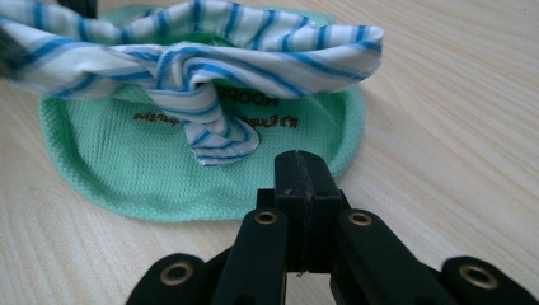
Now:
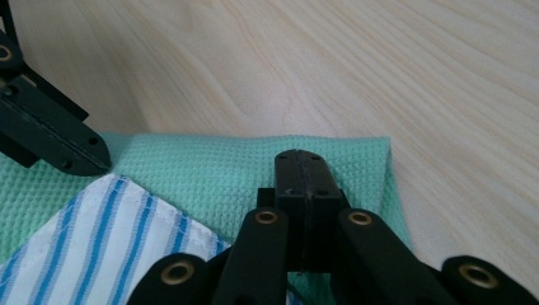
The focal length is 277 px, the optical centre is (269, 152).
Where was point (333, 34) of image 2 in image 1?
out of view
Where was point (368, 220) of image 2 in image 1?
on the gripper
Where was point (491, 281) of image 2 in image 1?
on the gripper
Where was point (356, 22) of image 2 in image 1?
out of view
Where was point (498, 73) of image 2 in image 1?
out of view
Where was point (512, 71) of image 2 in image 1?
out of view
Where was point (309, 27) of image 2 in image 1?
out of view
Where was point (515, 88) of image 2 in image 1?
out of view
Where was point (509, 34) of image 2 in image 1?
out of view
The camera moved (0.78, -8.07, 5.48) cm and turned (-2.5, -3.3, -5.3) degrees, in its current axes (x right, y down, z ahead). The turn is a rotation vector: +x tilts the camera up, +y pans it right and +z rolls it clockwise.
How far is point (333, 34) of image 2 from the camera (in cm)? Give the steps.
Same point in image 1: out of view, so can't triangulate
Depth by eye ≈ 15.9 cm
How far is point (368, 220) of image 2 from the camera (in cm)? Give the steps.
Same point in image 1: it moves with the camera, so can't triangulate
Depth by eye ≈ 6.8 cm
